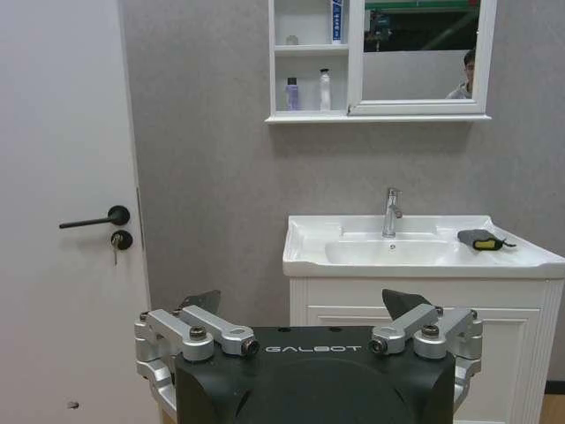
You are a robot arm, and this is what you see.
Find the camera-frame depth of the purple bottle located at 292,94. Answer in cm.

around 126.6 cm

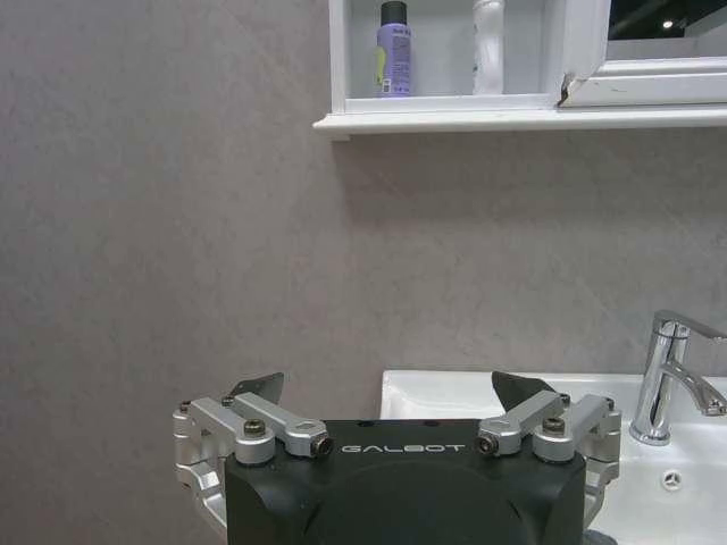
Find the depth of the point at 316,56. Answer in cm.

around 64.8 cm

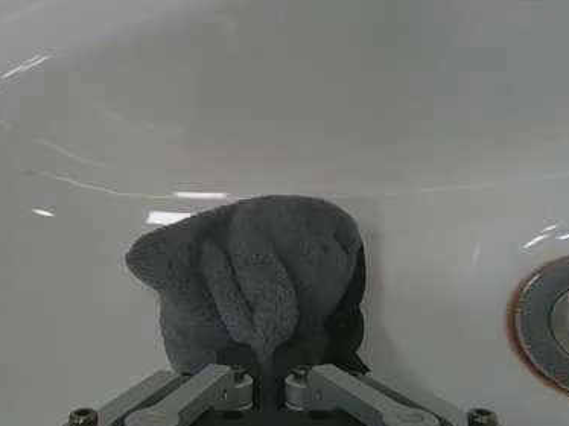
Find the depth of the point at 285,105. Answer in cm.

around 26.0 cm

